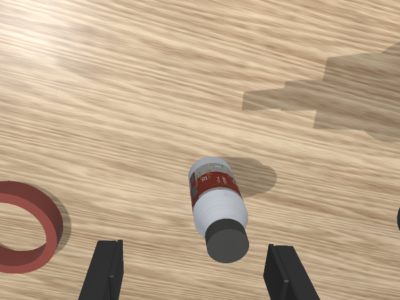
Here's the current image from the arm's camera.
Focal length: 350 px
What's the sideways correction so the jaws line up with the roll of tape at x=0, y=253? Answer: 7.5 in to the left
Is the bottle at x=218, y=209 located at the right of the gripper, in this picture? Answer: Yes
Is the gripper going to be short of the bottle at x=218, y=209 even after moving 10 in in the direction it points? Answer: No
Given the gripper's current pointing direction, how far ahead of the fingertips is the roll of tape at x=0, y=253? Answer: About 7.7 in
